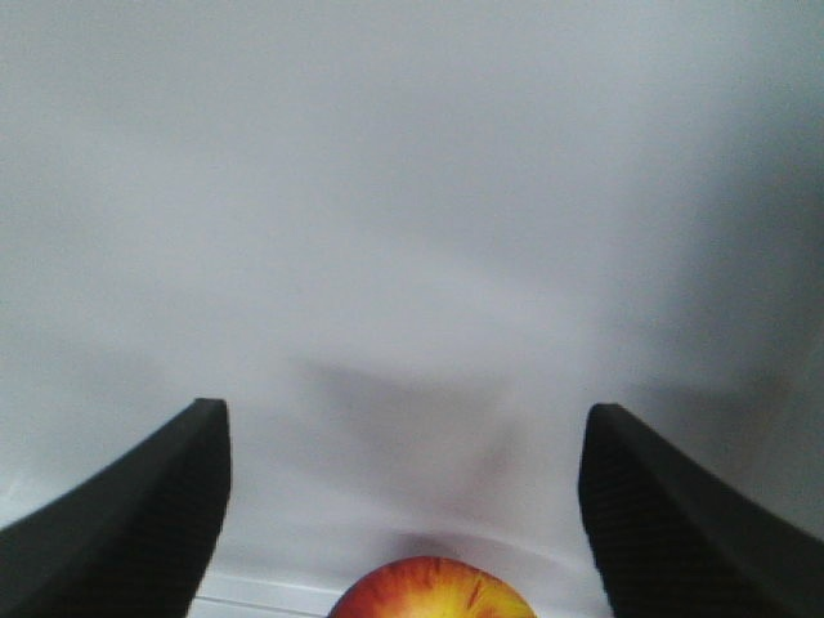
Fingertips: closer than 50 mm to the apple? No.
